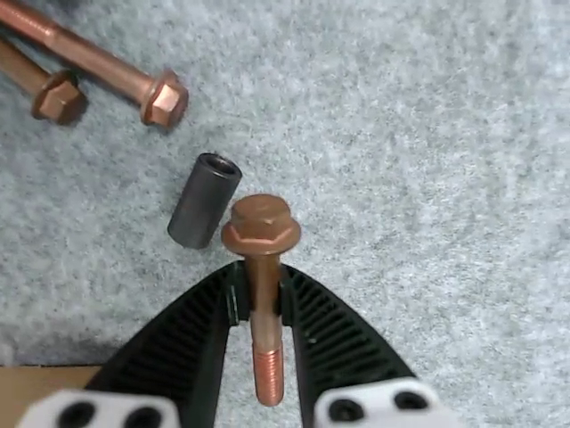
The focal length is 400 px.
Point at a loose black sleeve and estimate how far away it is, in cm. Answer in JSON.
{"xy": [204, 211], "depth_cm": 15.6}
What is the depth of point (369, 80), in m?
0.143
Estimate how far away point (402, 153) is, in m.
0.157
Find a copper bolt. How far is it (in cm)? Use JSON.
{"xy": [260, 223], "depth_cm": 10.9}
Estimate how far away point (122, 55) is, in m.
0.146
